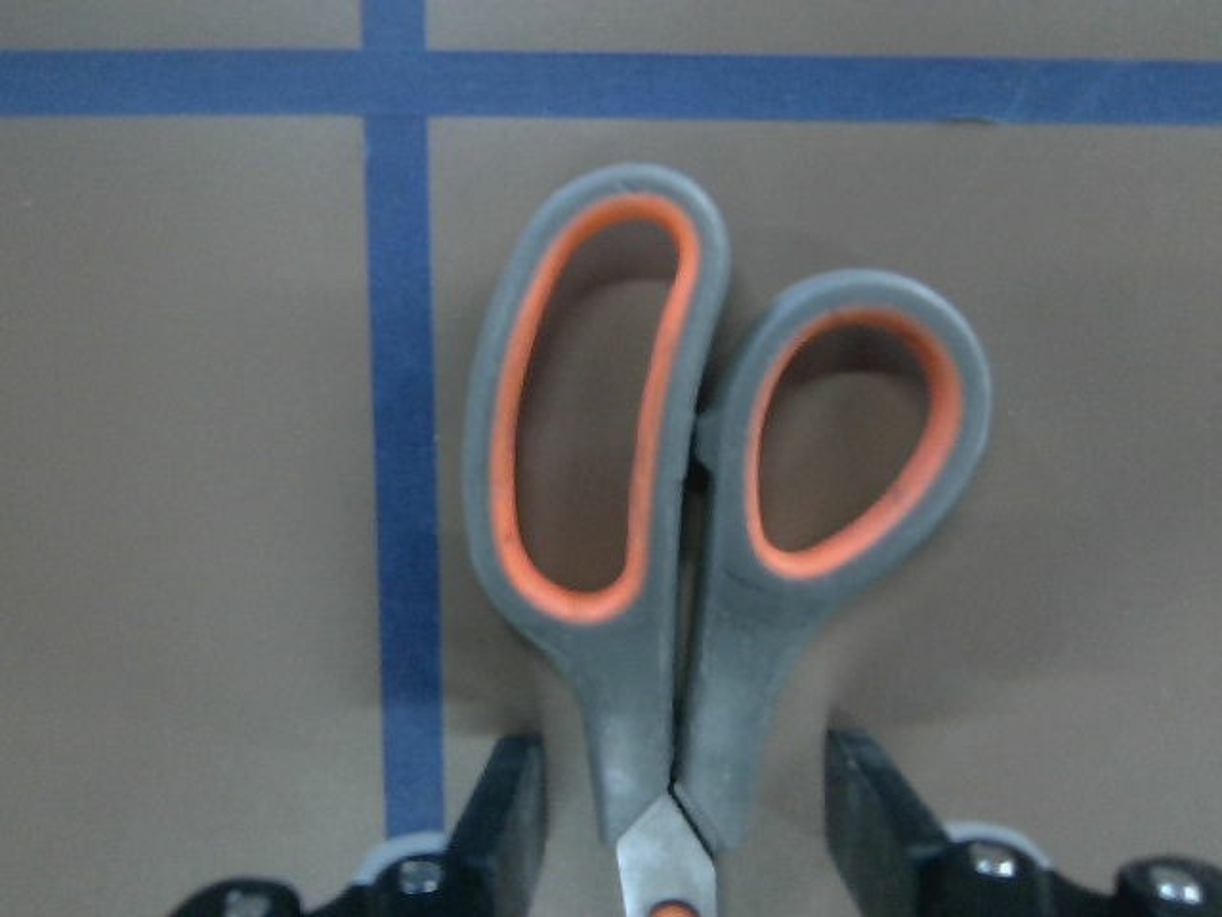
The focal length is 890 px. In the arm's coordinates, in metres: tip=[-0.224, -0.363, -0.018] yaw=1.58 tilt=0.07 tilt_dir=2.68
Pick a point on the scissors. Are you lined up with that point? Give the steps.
Scissors: pixel (673, 784)
Going straight down, the gripper lands at: (681, 780)
Gap right in the picture ≈ -0.003 m
Gap up in the picture ≈ 0.007 m
Picture right, in the arm's axes = (cos(yaw), sin(yaw)) = (cos(1.58), sin(1.58)) = (-0.009, 1.000)
Picture up, in the arm's axes = (-sin(yaw), cos(yaw)) = (-1.000, -0.009)
Move = gap right × picture right + gap up × picture up = -0.003 × (-0.009, 1.000) + 0.007 × (-1.000, -0.009) = (-0.007, -0.003) m
New position = tip + move = (-0.224, -0.363) + (-0.007, -0.003) = (-0.231, -0.366) m
Length of the move = √((-0.007)² + (-0.003)²) = 0.008 m
Lined up (within 0.02 m)? 0.008 < 0.02, so yes
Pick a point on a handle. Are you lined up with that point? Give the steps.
Handle: pixel (608, 635)
Going straight down, the gripper lands at: (681, 780)
Gap right in the picture ≈ -0.013 m
Gap up in the picture ≈ 0.032 m
Picture right, in the arm's axes = (cos(yaw), sin(yaw)) = (cos(1.58), sin(1.58)) = (-0.009, 1.000)
Picture up, in the arm's axes = (-sin(yaw), cos(yaw)) = (-1.000, -0.009)
Move = gap right × picture right + gap up × picture up = -0.013 × (-0.009, 1.000) + 0.032 × (-1.000, -0.009) = (-0.032, -0.013) m
New position = tip + move = (-0.224, -0.363) + (-0.032, -0.013) = (-0.256, -0.376) m
Length of the move = √((-0.032)² + (-0.013)²) = 0.035 m
Lined up (within 0.02 m)? 0.035 ≥ 0.02, so no
